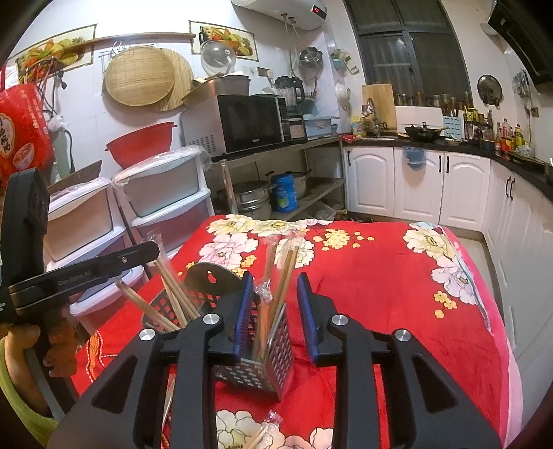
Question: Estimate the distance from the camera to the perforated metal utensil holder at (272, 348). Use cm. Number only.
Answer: 18

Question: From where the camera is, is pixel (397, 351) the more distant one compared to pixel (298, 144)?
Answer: no

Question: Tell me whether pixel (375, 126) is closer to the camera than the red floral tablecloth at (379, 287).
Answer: no

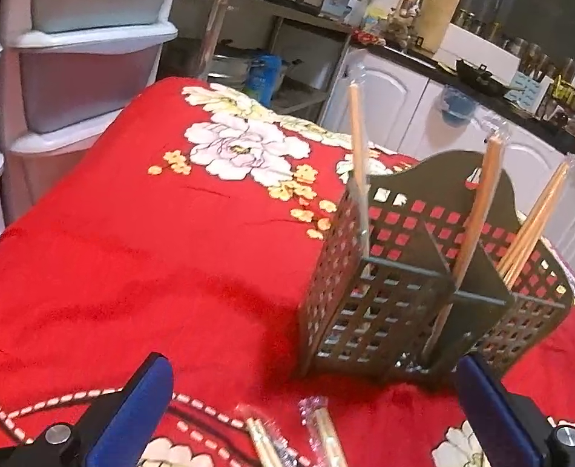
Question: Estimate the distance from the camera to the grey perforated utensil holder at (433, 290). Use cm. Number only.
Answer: 20

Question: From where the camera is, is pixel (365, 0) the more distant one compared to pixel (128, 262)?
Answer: yes

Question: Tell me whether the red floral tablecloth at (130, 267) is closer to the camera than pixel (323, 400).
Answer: no

